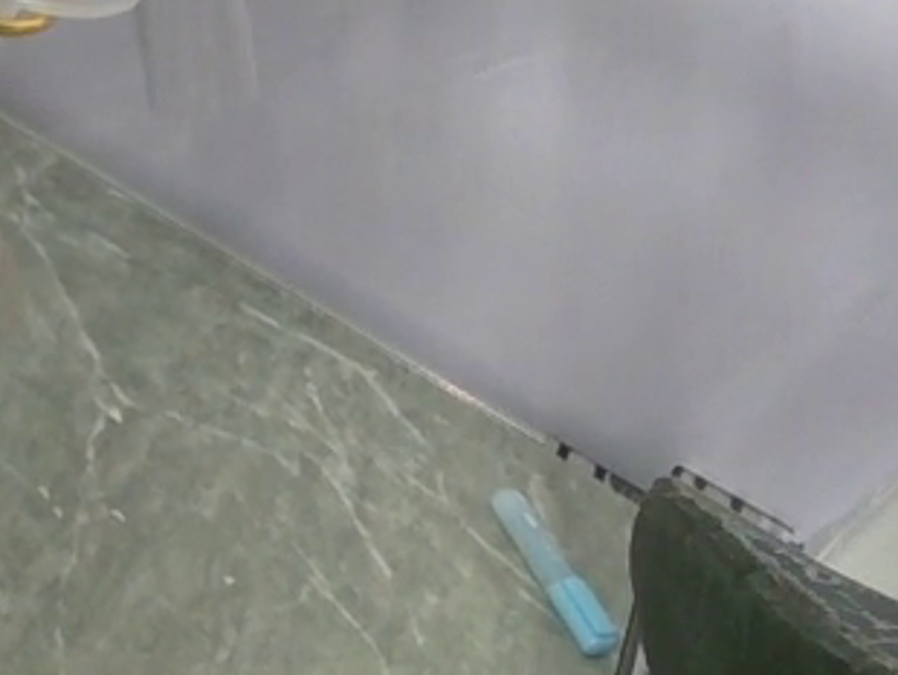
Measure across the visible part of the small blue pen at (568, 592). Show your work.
Physical size ≈ 11.9 cm
Endpoints: (503, 489), (607, 653)
Size in pixels = √((607 - 503)² + (653 - 489)²) = 194 px
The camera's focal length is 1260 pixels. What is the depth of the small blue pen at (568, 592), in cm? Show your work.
Distance = focal length · physical size / size in pixels = 1260 · 11.9 / 194 = 77.3 cm
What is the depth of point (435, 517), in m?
0.746
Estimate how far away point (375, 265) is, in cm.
89.5
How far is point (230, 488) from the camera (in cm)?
69.8
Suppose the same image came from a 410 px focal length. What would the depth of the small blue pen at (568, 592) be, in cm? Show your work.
Distance = focal length · physical size / size in pixels = 410 · 11.9 / 194 = 25.1 cm
